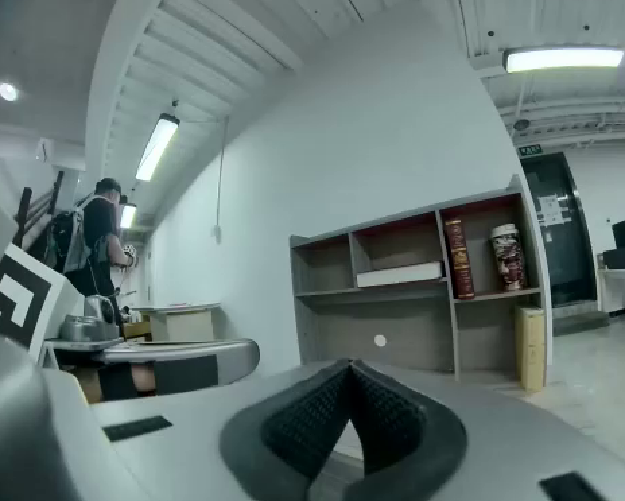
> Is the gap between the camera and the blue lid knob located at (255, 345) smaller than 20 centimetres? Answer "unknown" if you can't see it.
unknown
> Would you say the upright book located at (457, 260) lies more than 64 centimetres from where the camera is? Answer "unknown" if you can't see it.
No.
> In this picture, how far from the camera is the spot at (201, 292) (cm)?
184.0
